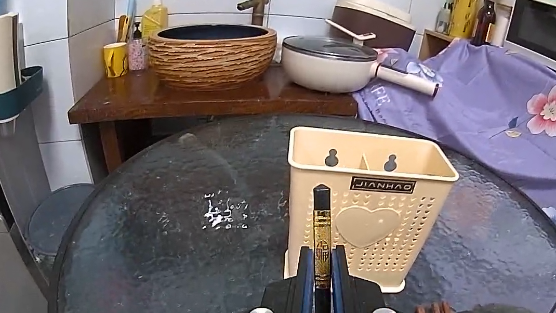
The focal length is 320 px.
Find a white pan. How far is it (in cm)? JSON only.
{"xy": [317, 63], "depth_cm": 80.6}
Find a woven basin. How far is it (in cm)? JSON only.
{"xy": [190, 56], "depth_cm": 70.0}
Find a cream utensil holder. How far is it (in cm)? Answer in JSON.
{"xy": [389, 185], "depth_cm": 25.2}
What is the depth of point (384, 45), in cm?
102.7
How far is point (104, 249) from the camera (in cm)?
31.7
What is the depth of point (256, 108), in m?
0.785
